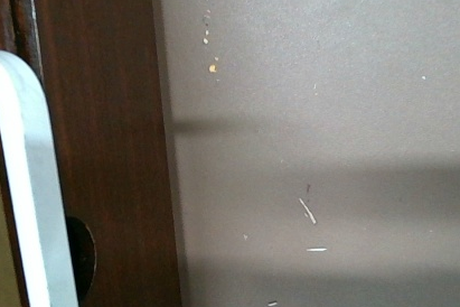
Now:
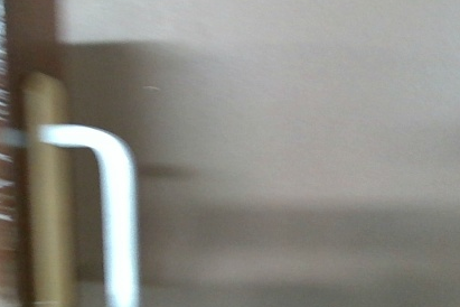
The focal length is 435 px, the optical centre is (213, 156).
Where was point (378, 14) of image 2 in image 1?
out of view
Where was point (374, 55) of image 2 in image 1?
out of view
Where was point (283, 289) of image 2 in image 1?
out of view
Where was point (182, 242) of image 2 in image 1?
out of view
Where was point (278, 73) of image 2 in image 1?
out of view
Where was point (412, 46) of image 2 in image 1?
out of view
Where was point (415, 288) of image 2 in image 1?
out of view
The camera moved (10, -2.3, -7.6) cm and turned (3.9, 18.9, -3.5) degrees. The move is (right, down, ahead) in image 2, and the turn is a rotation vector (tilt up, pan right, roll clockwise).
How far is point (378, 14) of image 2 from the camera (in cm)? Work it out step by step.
Same point in image 1: out of view, so can't triangulate
Depth by eye ≈ 30.6 cm
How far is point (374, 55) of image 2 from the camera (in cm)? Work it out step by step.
Same point in image 1: out of view, so can't triangulate
Depth by eye ≈ 30.9 cm
